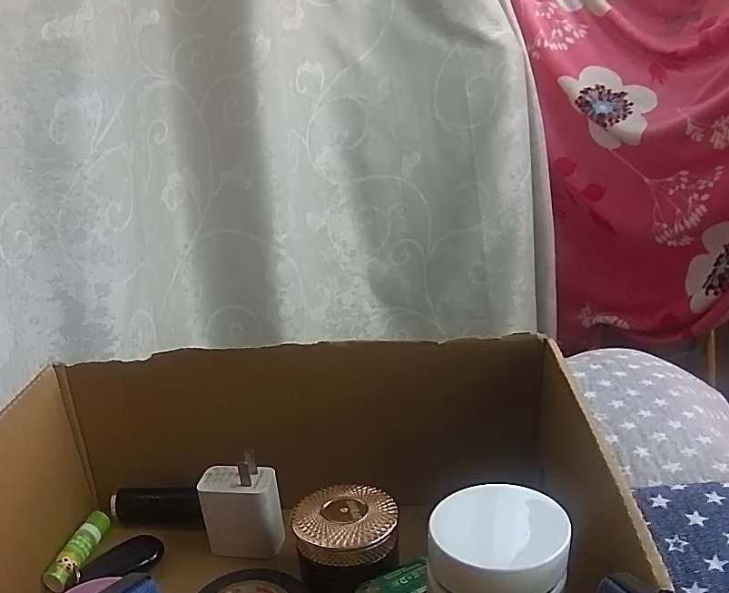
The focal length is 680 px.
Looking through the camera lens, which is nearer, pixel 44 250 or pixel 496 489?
pixel 496 489

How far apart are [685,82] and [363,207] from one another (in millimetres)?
734

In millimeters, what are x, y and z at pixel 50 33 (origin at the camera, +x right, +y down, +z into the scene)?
(-286, -255, 549)

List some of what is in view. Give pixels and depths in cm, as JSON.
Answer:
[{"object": "white charger plug", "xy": [241, 512], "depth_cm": 35.4}, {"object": "gold-lidded black jar", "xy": [346, 539], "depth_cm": 31.3}, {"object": "white-lidded jar", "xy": [500, 548], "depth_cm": 21.2}, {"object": "green tube", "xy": [75, 550], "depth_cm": 35.5}]

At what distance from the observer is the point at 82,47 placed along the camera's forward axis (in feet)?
1.901

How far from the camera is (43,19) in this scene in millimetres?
540

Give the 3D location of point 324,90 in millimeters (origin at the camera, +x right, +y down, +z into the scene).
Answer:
(-62, -324, 1027)

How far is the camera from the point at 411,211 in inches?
44.65

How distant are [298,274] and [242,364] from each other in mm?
676

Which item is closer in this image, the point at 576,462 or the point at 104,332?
the point at 576,462

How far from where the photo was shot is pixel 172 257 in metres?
0.952

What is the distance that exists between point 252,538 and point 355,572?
0.075 m

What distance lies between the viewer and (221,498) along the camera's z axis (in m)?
0.353

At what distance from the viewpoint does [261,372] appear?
0.385 meters

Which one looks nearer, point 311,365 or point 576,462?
point 576,462

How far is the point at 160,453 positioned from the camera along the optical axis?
40.4cm

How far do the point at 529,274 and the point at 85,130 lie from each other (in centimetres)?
81.7

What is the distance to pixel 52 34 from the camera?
552 millimetres
